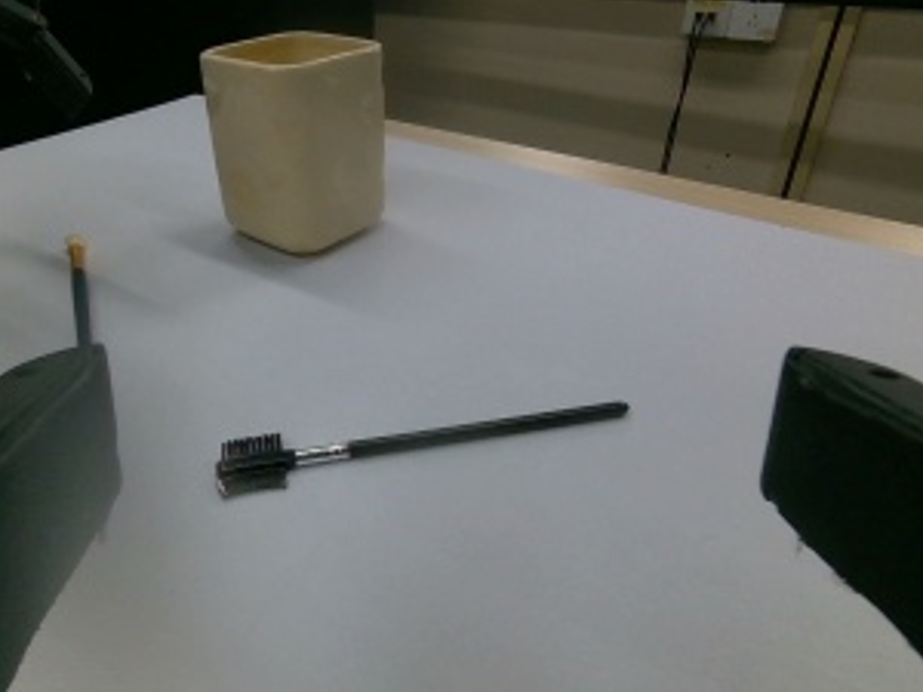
Suppose a robot drags the cream square cup a little to the right. Relative to the image, is that away from the centre or toward the centre? Toward the centre.
To keep a napkin apart from the cream square cup, which side of the photo, right or left, should it be placed on? Right.
